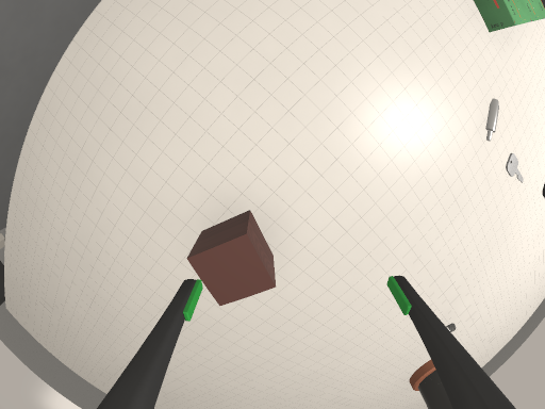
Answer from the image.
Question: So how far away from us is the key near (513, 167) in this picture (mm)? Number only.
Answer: 174

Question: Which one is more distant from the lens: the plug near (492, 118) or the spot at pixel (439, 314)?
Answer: spot at pixel (439, 314)

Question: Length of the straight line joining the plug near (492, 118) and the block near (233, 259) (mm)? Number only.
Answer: 265

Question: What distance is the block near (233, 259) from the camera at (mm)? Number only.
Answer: 144

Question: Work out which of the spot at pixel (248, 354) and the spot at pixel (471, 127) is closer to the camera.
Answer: spot at pixel (471, 127)

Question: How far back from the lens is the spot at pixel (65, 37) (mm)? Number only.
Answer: 215

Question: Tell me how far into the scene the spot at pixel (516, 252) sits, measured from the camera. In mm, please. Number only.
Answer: 218

